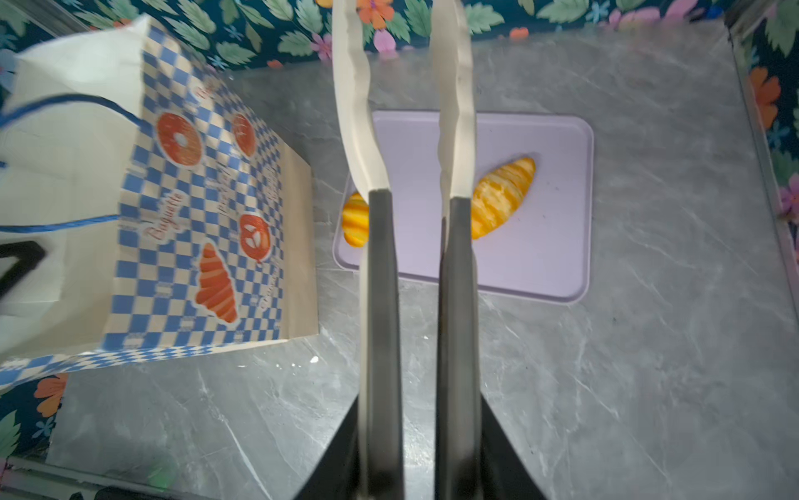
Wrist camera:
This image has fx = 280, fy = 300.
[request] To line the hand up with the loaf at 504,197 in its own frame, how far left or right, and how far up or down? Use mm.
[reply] Move the gripper 123 mm to the right and 36 mm down.
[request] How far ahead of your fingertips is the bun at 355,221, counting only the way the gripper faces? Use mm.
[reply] Looks like 331 mm.
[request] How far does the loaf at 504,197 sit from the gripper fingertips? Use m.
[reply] Approximately 0.334 m.
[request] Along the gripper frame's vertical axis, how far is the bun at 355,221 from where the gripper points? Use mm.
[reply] For the arm to point straight at the bun at 355,221, its up/down shift in the gripper frame is 77 mm down.
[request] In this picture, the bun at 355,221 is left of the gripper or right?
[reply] Should be left.
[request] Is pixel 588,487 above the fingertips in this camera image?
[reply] No.
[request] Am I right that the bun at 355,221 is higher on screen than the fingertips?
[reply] Yes.
